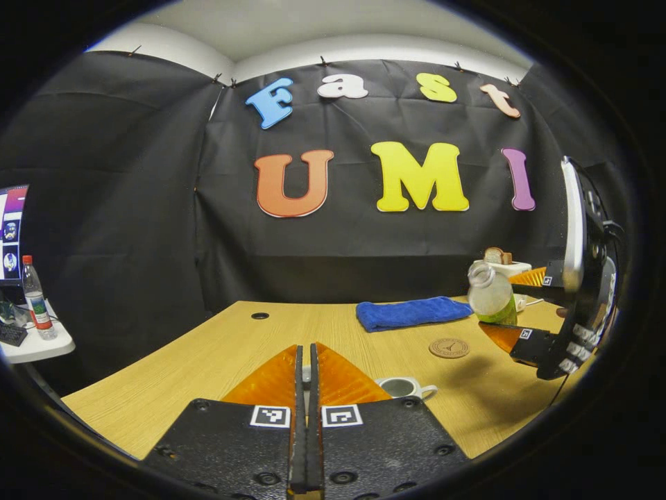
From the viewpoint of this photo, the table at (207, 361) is 13 in away.
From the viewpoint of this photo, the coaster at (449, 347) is 15 in away.
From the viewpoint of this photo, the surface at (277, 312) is 26 in away.
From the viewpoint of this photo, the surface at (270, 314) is 25 in away.
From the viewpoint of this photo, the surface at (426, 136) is 28 in away.
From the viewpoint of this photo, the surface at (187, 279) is 29 in away.
